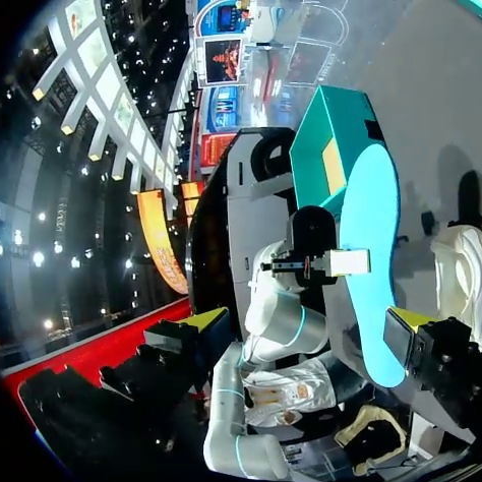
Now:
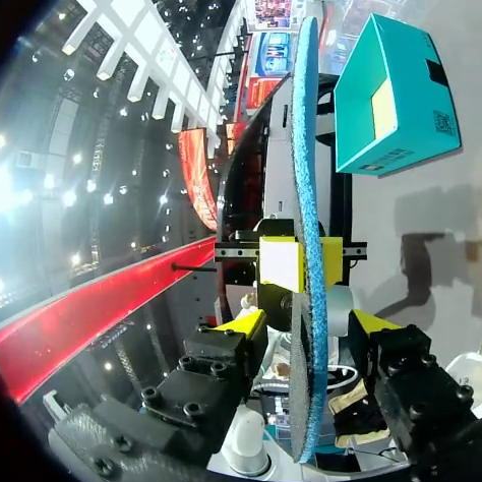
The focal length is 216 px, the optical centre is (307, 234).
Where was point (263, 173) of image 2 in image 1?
[226, 231]
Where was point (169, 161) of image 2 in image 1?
[129, 224]
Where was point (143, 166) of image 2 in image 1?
[105, 229]
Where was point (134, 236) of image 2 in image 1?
[103, 302]
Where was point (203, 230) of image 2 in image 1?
[171, 294]
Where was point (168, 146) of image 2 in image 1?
[128, 209]
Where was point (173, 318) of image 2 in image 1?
hidden
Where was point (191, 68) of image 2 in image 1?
[146, 126]
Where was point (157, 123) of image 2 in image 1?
[116, 184]
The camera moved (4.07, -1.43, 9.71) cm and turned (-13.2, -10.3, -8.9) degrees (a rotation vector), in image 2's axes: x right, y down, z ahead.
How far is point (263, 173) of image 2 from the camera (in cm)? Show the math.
Same point in image 1: (226, 231)
Lens distortion: small
Without the rotation = (226, 231) rotated by (13.2, 10.3, 8.9) degrees = (271, 172)
Disparity in x = 271 - 263 = 8 px, too small to triangulate
Depth by eye ≈ 257.4 cm
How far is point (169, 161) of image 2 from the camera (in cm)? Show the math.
Same point in image 1: (129, 224)
Lens distortion: too large to triangulate
Depth by eye ≈ 526.8 cm
